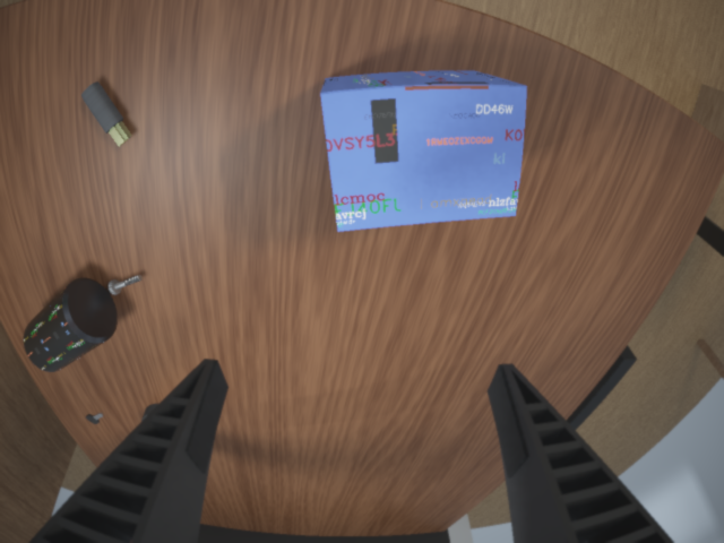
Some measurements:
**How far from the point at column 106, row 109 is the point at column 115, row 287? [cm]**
Approximately 16.9 cm.

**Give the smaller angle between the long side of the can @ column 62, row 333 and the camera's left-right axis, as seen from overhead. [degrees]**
Approximately 27 degrees.

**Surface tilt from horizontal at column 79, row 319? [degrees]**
Approximately 89 degrees.

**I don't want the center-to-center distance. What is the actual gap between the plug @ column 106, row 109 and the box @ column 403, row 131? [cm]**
Approximately 15.0 cm.

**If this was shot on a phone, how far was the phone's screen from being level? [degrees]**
Approximately 35 degrees.

